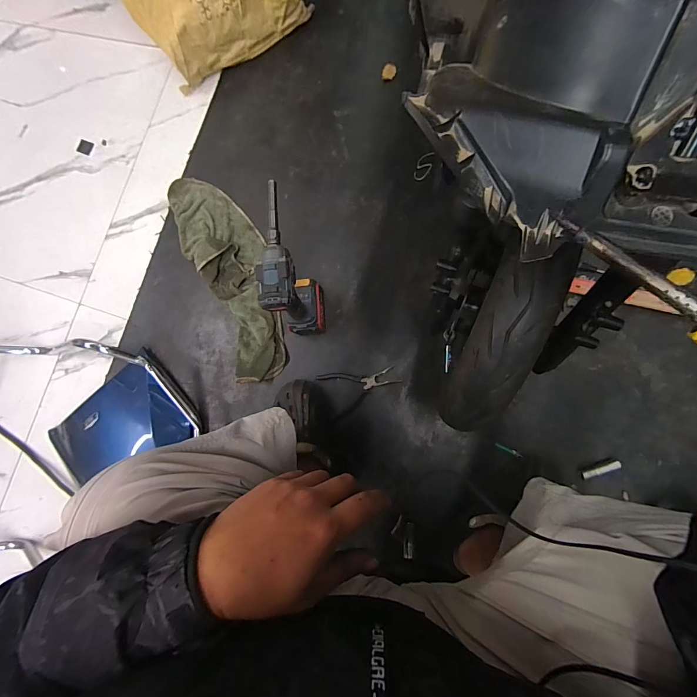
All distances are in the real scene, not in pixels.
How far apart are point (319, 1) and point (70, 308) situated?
1.07m

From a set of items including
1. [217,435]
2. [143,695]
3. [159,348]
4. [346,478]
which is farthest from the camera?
[159,348]

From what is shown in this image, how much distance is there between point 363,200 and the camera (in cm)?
87.1

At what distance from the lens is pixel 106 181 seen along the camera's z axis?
975mm

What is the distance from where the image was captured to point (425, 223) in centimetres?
82.6

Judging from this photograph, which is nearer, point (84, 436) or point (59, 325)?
point (84, 436)

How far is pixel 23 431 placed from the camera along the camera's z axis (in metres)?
0.90

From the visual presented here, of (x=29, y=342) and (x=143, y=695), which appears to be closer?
(x=143, y=695)

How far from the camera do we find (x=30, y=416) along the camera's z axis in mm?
906

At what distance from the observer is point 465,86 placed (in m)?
0.25

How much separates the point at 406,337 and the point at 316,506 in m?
0.58

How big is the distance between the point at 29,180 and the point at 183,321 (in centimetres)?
67.3

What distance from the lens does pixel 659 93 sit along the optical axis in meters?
0.21

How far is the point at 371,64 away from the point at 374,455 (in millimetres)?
985

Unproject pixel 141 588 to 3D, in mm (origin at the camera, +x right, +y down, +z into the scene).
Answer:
(-134, 156, 225)

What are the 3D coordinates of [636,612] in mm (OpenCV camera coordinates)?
(267, 246, 322)

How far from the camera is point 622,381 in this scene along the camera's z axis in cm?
74.8

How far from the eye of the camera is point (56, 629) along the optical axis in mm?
218

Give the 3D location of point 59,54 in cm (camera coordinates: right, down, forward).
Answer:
(-86.3, -87.9, 103.5)

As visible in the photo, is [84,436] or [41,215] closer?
[84,436]

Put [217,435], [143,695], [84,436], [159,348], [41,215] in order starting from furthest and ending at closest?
[41,215] → [159,348] → [84,436] → [217,435] → [143,695]

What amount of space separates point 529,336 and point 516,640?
33.6 cm

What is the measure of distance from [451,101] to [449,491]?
2.347 ft
